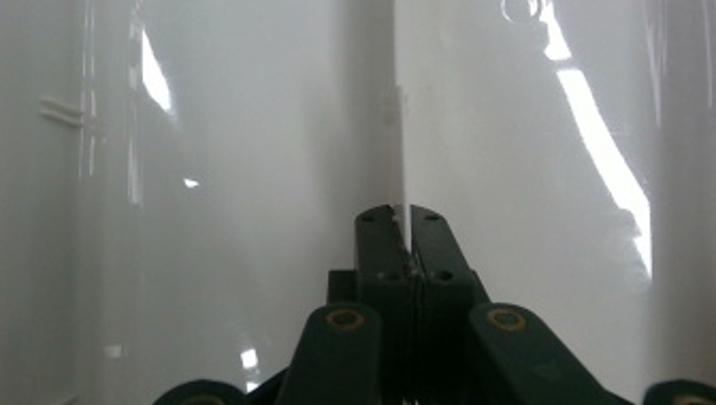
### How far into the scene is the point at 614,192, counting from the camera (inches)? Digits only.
7.1

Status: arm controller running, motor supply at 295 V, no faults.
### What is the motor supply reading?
295 V

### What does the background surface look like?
It is a smooth, shiny whitish-grey surface with bright reflections.

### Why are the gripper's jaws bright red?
They aren't red; the gripper's jaws are black.

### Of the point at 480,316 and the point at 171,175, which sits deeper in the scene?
point at 171,175

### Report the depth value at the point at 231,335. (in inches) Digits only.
7.0

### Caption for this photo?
Gripper over a glossy surface

